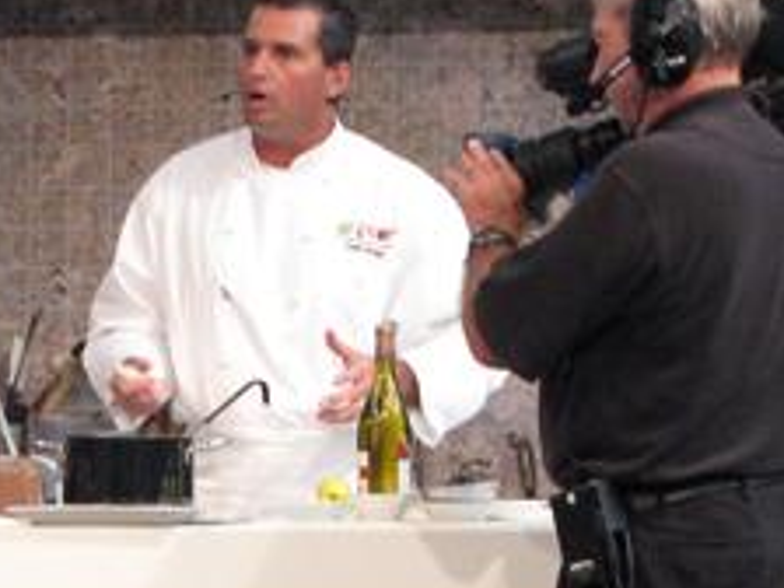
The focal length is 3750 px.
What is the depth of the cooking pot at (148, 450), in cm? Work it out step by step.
Edge pixels: (61, 465), (269, 401)
True span ≈ 29.6 cm
Apparent span = sqrt((269 - 61)^2 + (465 - 401)^2) = 218 px
Depth = focal length * true span / apparent span = 3750 * 29.6 / 218 = 509.2 cm
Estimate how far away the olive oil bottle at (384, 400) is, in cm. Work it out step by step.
Edge pixels: (384, 322), (383, 496)
True span ≈ 25.8 cm
Apparent span = sqrt((384 - 383)^2 + (496 - 322)^2) = 174 px
Depth = focal length * true span / apparent span = 3750 * 25.8 / 174 = 556.0 cm
